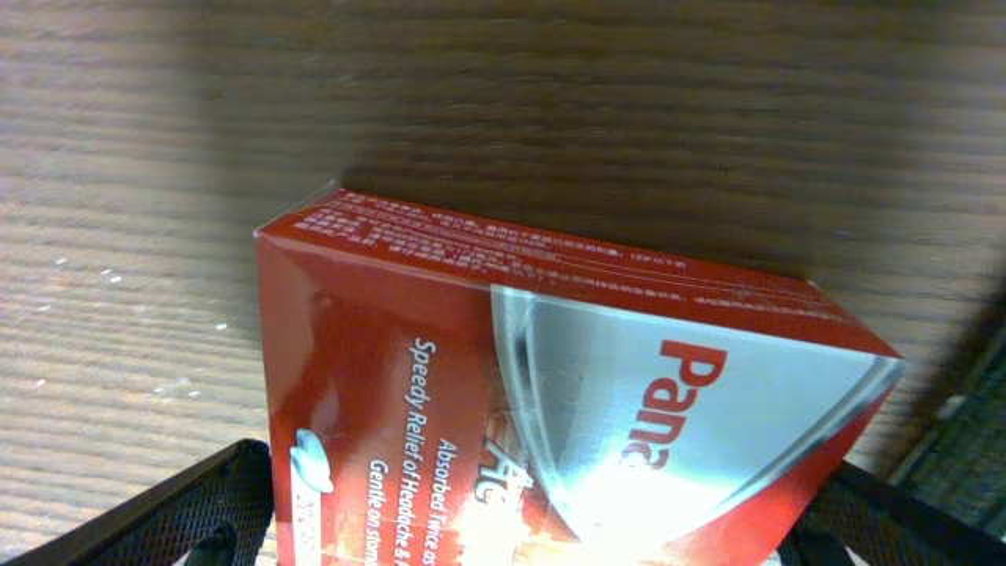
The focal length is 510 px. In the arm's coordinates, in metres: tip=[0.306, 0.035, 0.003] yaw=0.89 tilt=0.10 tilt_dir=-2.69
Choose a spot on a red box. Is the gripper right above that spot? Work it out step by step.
Red box: pixel (563, 400)
Going straight down, the gripper lands at: (502, 464)
Error right in the image ≈ 0.009 m
Error up in the image ≈ 0.025 m
Image right, in the arm's axes = (cos(yaw), sin(yaw)) = (cos(0.89), sin(0.89)) = (0.629, 0.777)
Image up, in the arm's axes = (-sin(yaw), cos(yaw)) = (-0.777, 0.629)
Move = error right × image right + error up × image up = 0.009 × (0.629, 0.777) + 0.025 × (-0.777, 0.629) = (-0.014, 0.023) m
Target = tip + move = (0.306, 0.035) + (-0.014, 0.023) = (0.292, 0.058) m
Length of the move = √((-0.014)² + 0.023²) = 0.027 m
Lined up (within 0.02 m)? 0.027 ≥ 0.02, so no
